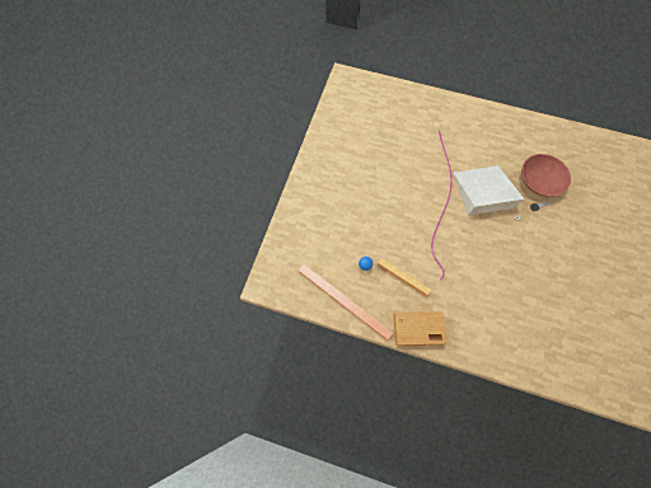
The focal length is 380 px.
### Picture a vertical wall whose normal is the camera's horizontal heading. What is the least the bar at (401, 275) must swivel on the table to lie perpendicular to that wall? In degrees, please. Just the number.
55

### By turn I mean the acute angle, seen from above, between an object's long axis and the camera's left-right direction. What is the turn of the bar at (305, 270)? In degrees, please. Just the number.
38

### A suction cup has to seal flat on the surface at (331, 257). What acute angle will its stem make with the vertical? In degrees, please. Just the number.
0

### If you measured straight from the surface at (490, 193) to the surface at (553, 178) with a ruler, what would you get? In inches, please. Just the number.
7

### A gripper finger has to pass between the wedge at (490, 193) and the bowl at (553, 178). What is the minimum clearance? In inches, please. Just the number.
1

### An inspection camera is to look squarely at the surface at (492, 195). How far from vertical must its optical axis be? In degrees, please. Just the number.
22

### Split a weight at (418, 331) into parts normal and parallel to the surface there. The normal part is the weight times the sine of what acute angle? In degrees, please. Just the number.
90

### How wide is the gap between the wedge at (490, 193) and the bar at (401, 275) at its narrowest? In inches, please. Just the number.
8

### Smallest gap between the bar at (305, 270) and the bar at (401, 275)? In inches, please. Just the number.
4

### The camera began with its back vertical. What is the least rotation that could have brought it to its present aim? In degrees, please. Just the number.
69

